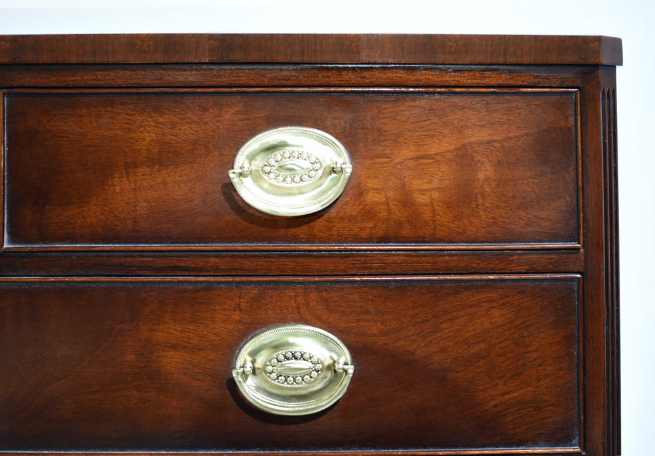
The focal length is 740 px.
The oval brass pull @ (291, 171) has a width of 9 centimetres.
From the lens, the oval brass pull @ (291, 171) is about 52 centimetres away.
